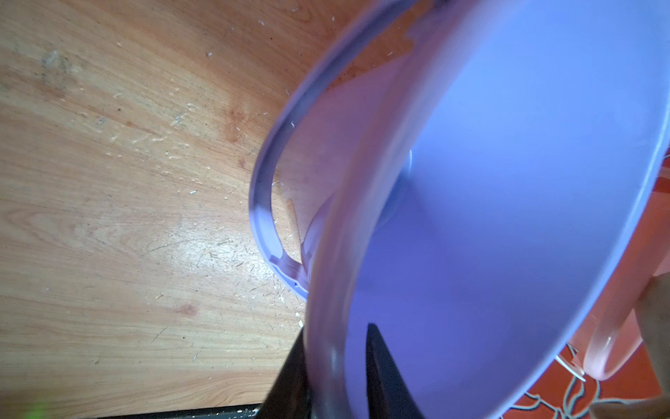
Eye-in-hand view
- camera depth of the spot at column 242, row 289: 24.1 cm
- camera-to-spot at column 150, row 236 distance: 19.2 cm
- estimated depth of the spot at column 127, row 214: 18.1 cm
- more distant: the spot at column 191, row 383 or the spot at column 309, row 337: The spot at column 191, row 383
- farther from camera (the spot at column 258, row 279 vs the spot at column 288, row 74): The spot at column 258, row 279
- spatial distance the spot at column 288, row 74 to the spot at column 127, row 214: 16.5 cm
